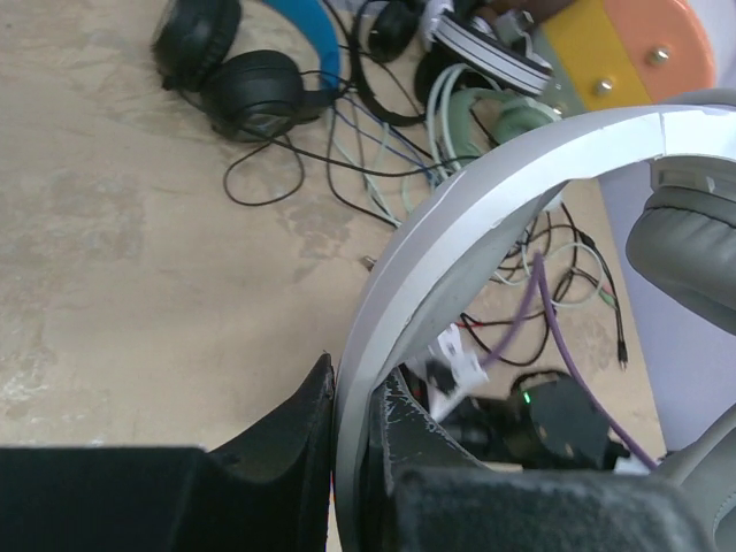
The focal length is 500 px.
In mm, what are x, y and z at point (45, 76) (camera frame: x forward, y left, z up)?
(454, 289, 179)

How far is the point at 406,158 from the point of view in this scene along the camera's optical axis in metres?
0.632

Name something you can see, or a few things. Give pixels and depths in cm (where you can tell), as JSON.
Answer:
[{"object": "blue headband", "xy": [307, 20]}, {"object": "white headband", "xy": [493, 196], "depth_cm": 10.1}]

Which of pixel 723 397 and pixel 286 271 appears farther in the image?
pixel 723 397

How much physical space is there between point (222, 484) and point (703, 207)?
0.435 feet

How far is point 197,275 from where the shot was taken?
0.483 m

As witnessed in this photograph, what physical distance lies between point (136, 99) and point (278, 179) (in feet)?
0.508

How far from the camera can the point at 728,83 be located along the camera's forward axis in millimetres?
691

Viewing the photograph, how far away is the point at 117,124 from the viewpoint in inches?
18.72

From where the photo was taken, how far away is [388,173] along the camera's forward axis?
615mm

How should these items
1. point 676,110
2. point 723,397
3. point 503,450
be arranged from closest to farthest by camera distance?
point 676,110 < point 503,450 < point 723,397

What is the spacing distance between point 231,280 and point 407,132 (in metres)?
0.302

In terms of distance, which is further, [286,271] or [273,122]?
[286,271]

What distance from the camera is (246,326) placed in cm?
49.6

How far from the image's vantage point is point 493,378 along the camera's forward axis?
63.3 cm

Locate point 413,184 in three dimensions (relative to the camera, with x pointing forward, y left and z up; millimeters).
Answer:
(630, -59, 116)

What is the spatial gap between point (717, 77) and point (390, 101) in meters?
0.399

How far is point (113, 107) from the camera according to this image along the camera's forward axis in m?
0.476
